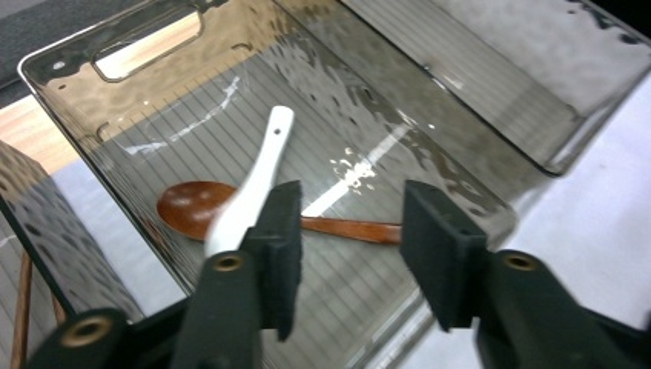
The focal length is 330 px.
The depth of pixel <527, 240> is 25.7cm.
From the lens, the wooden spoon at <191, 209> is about 21.9cm away.
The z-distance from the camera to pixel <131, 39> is 23.4cm.
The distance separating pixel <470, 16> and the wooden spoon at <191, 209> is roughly 31.4cm.
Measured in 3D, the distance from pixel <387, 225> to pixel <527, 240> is 11.4cm.
